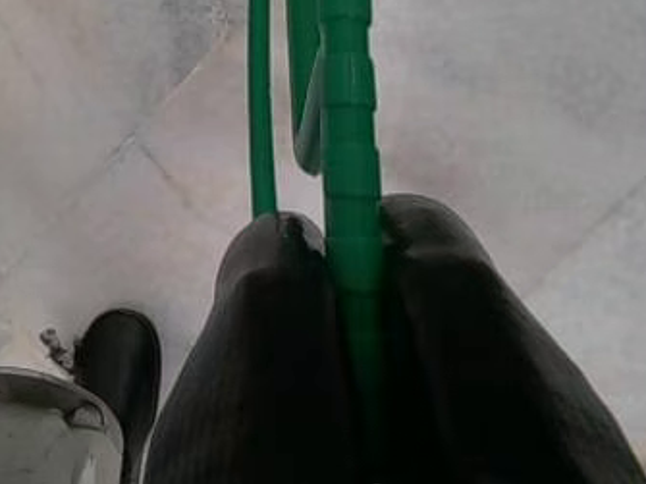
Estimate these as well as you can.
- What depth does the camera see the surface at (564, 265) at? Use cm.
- The surface at (564, 265) sits about 68.1 centimetres away.
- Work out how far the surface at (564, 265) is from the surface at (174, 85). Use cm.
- Best guess: 35.5 centimetres.
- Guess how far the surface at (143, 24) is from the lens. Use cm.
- I'd estimate 64.0 centimetres.
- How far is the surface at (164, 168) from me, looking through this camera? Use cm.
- It's roughly 64.8 centimetres from the lens.
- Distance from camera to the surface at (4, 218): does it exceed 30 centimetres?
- yes
